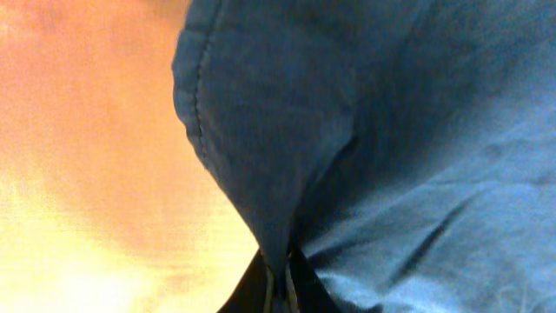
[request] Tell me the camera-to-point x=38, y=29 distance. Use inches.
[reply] 6.4
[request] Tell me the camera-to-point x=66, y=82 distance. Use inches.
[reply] 6.7
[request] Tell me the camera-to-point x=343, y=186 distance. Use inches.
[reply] 6.1
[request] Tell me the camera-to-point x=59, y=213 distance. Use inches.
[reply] 8.3
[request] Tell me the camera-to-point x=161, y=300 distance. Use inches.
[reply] 8.9
